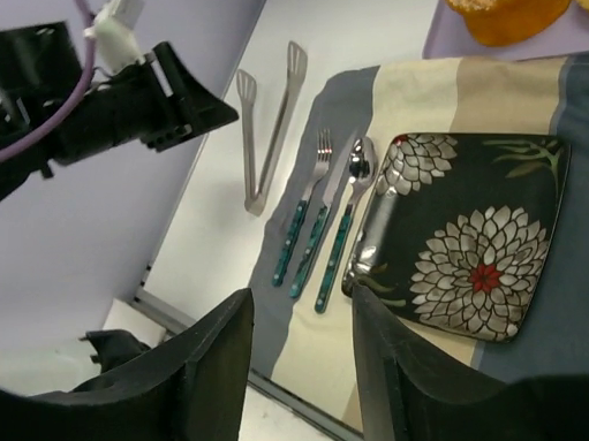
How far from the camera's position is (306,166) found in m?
0.61

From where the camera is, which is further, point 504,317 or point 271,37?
point 271,37

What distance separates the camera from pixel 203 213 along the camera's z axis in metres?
0.74

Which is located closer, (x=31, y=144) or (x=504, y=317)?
(x=504, y=317)

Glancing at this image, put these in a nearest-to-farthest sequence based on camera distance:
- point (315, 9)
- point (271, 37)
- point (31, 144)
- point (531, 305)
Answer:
1. point (531, 305)
2. point (31, 144)
3. point (315, 9)
4. point (271, 37)

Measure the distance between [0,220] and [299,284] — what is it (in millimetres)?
472

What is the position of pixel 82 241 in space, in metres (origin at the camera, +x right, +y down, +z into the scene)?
(-0.353, 0.035, 0.773)

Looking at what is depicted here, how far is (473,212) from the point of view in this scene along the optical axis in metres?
0.43

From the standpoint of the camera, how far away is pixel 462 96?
0.48m

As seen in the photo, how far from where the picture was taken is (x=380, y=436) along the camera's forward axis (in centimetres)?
8.0

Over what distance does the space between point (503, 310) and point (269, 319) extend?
28.3cm

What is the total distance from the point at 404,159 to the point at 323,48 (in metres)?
0.28

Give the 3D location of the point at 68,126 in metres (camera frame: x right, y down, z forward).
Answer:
(-0.204, -0.085, 0.425)

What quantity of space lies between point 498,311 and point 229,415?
32.6cm

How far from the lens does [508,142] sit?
41.7cm

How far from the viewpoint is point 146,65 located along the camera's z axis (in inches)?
18.41

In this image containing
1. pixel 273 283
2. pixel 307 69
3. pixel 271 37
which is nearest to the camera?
pixel 273 283

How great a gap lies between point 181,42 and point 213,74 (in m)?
0.08

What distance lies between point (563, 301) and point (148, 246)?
69.8cm

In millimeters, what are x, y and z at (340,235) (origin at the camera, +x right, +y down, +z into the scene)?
(54, 18, 525)

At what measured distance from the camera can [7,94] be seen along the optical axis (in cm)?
39.7

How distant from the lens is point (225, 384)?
0.10m
